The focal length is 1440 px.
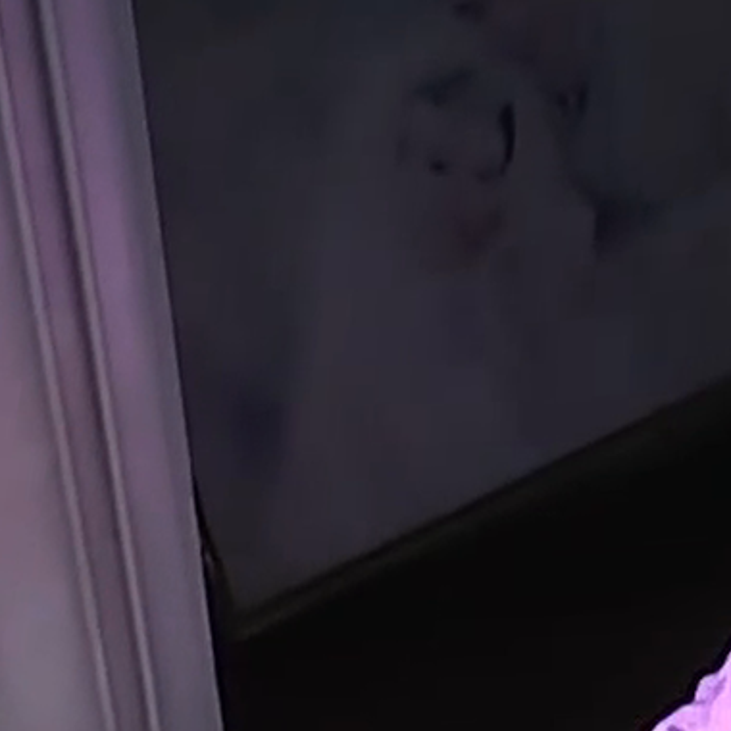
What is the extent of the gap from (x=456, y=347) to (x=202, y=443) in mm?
172

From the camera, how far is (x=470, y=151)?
0.863 meters

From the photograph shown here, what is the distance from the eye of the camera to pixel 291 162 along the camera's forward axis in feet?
2.680

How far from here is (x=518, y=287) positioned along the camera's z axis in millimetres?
909

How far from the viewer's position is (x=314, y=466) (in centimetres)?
87.5

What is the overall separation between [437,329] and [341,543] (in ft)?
0.467

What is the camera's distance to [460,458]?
913mm

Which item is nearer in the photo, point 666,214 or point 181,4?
point 181,4

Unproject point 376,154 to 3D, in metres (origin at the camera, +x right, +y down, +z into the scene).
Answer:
(0.006, -0.122, 0.833)

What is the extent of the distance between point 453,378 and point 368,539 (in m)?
0.112

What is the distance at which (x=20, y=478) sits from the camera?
0.700m

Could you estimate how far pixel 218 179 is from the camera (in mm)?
804

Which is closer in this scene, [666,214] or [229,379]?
[229,379]

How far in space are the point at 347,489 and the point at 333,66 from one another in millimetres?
256

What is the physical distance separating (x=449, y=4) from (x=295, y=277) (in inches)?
7.40

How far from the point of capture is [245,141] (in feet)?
2.638

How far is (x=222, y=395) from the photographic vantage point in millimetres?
840

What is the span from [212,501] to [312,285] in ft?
0.458

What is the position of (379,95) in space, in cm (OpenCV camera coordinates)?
(0.9, -15.6, 82.9)

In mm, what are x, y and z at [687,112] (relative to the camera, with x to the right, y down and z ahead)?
(213, -168, 968)
